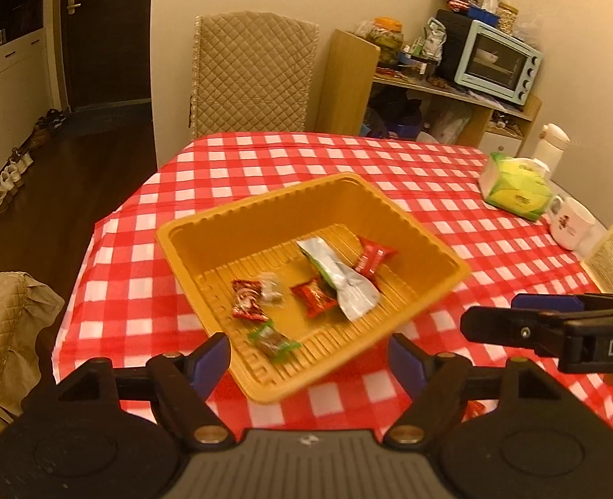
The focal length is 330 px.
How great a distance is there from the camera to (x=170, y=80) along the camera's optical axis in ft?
3.793

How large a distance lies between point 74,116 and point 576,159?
347.7 cm

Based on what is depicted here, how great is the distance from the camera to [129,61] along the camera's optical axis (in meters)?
2.182

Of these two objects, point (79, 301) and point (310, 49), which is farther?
point (310, 49)

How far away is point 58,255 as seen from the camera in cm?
123.4

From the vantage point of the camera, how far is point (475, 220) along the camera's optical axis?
1.781 ft

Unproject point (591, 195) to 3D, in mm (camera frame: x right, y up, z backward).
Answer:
(1152, 229, -977)

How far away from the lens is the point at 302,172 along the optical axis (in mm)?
554

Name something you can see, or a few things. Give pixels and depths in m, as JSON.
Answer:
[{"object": "orange tray", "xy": [184, 243], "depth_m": 0.338}, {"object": "checked tablecloth", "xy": [273, 162], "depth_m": 0.564}]

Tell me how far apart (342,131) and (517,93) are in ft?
2.860

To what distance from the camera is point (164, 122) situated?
1.280 m

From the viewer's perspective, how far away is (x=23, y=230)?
4.255 ft

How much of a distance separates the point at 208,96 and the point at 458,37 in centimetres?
99.9

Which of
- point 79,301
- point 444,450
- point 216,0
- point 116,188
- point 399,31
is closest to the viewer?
point 444,450

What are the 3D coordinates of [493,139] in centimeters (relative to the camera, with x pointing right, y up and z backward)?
(82.4, 49.1, -126.2)

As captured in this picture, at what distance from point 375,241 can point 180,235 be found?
24.2 centimetres

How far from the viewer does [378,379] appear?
306mm

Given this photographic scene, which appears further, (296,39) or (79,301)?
(296,39)
